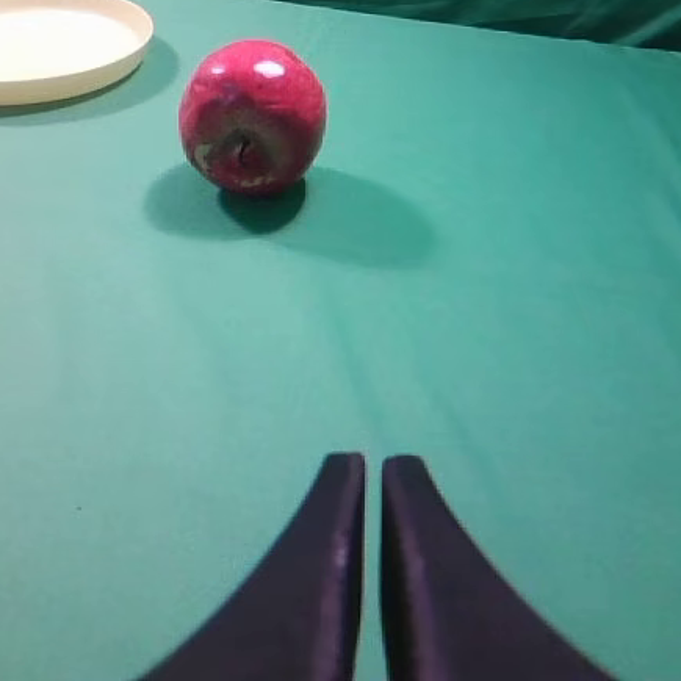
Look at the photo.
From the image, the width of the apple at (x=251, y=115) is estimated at 3 in.
